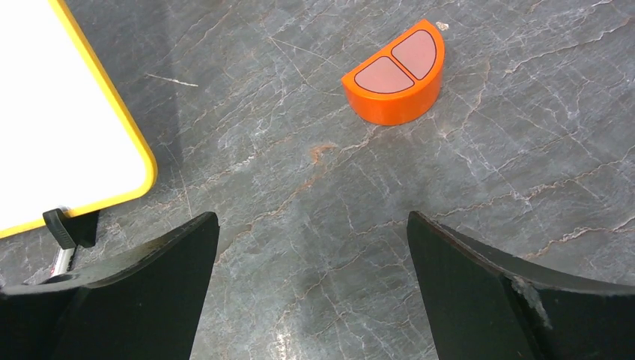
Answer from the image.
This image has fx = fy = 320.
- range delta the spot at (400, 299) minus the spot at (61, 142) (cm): -3.5
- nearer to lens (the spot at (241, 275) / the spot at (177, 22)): spot at (241, 275)
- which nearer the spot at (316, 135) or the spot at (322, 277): spot at (322, 277)
